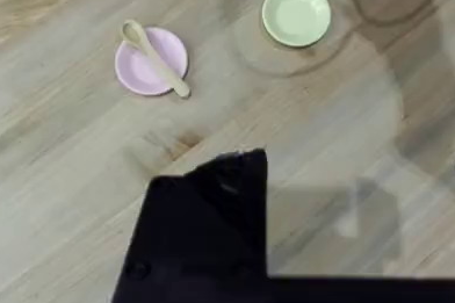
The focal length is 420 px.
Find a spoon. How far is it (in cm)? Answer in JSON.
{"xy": [134, 31], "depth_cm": 47.1}
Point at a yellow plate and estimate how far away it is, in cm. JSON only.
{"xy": [296, 8], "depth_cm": 49.7}
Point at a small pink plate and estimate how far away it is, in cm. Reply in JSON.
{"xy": [138, 78], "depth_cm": 46.9}
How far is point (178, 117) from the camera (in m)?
0.467
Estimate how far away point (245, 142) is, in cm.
46.4
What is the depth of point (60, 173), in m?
0.448
